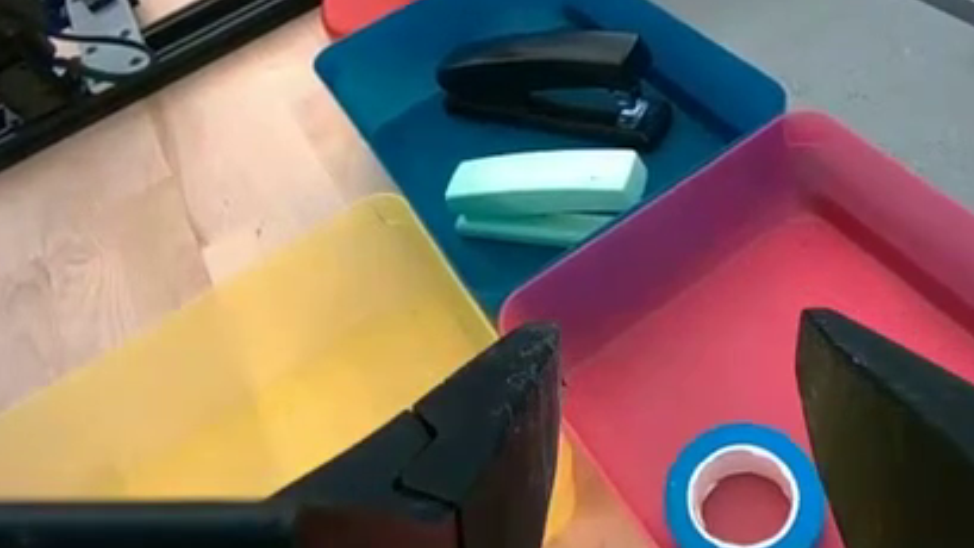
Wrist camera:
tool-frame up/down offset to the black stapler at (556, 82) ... down 34 millimeters
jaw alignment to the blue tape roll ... right 44 millimeters; down 143 millimeters
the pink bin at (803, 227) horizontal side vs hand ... right
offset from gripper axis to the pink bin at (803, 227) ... right 94 millimeters; down 94 millimeters
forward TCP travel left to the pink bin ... 282 millimeters
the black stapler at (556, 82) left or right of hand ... left
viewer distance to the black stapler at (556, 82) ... 461 millimeters
